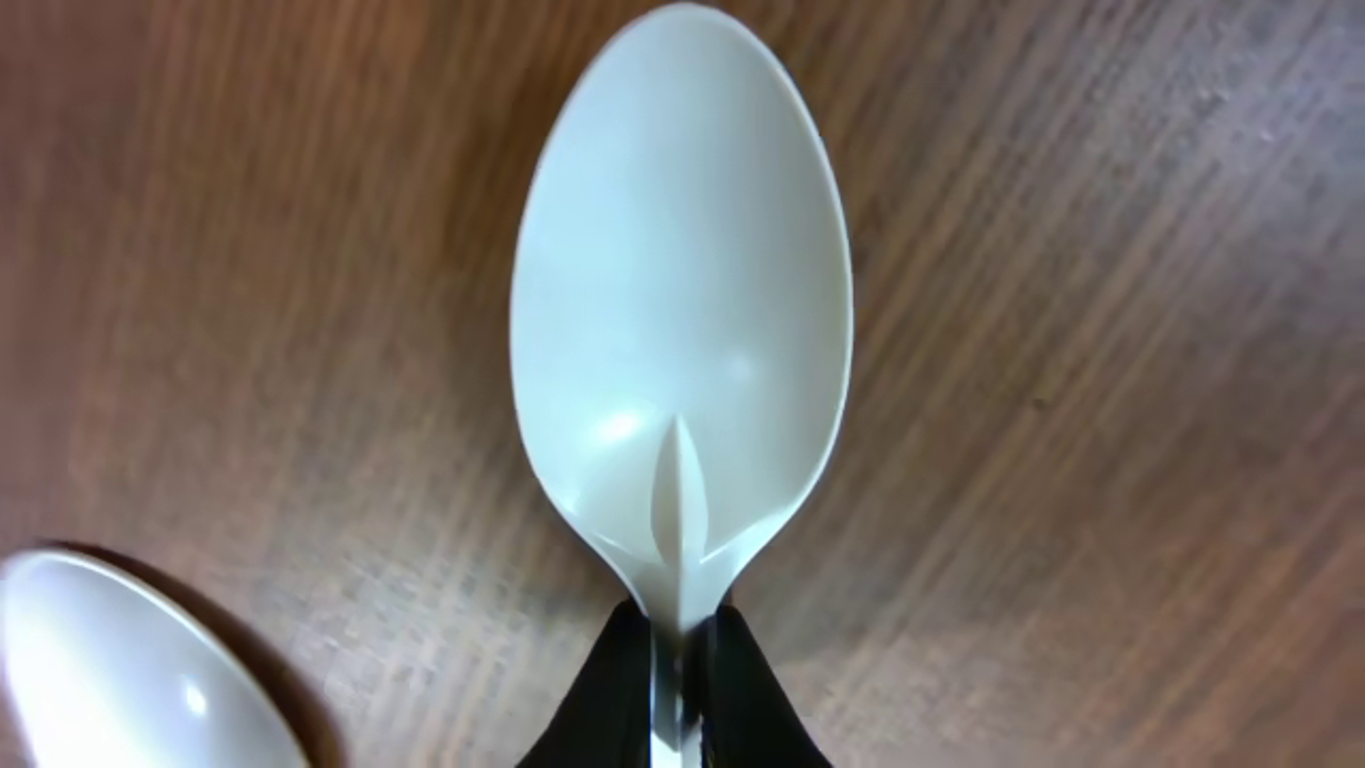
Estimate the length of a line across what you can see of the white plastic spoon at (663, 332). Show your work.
Real size ≈ 3.9 cm
Opposite edges: (510, 332), (852, 332)
Apparent size = 852 − 510 = 342 px
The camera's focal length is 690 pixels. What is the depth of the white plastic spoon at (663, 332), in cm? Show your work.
Depth = focal length × real size / apparent size = 690 × 3.9 / 342 = 7.9 cm
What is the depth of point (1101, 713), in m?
0.102
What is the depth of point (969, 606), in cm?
9.7
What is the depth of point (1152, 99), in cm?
8.0
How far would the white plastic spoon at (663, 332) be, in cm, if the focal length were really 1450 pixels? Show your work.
Depth = focal length × real size / apparent size = 1450 × 3.9 / 342 = 16.5 cm
